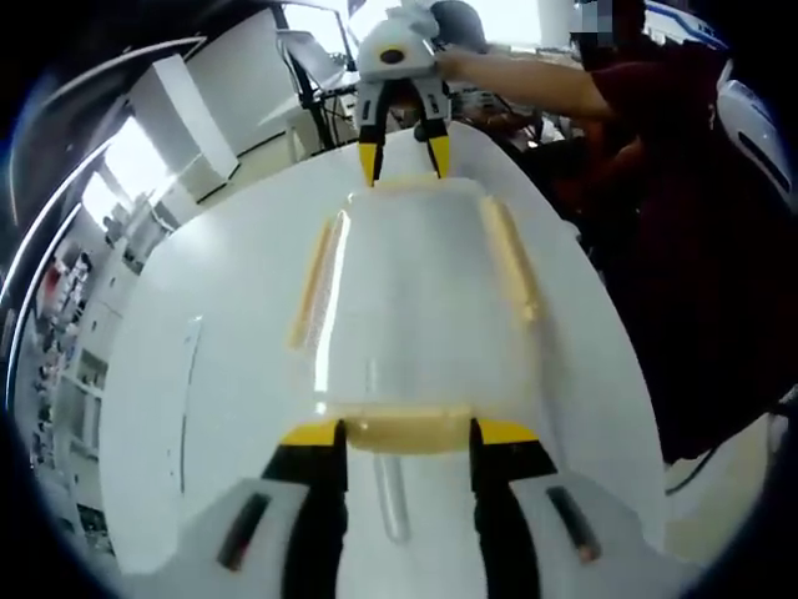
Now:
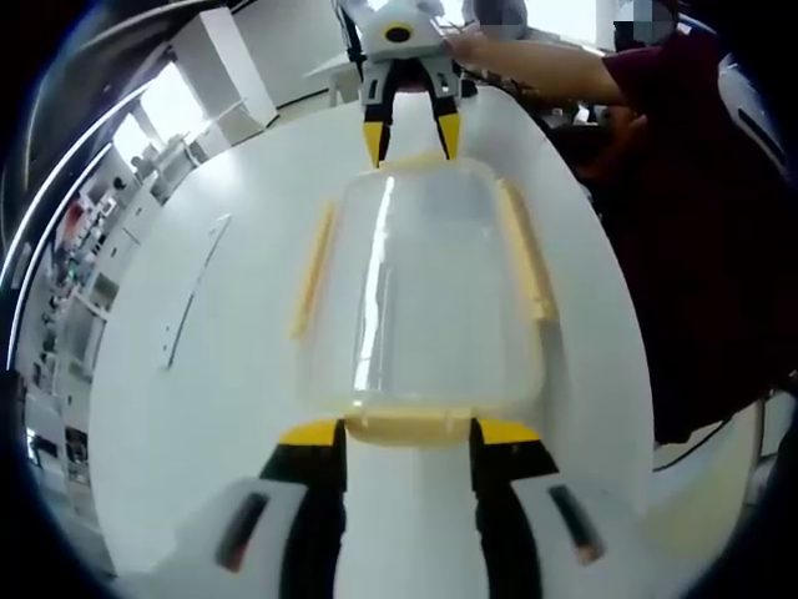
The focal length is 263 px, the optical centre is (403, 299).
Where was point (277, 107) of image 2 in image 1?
[237, 156]
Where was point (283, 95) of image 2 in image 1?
[242, 143]
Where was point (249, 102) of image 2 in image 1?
[210, 154]
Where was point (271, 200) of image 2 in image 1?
[240, 304]
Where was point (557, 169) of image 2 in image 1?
[553, 231]
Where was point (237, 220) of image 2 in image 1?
[209, 328]
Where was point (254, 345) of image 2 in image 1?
hidden
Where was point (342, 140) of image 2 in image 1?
[306, 217]
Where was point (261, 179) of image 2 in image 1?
[225, 271]
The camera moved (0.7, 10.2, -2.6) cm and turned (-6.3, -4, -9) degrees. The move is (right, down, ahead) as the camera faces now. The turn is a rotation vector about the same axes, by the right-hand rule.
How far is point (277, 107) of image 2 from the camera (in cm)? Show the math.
Same point in image 1: (237, 156)
Lens distortion: too large to triangulate
Depth ≈ 348.1 cm
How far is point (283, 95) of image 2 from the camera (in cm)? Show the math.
Same point in image 1: (242, 143)
Lens distortion: too large to triangulate
Depth ≈ 329.9 cm
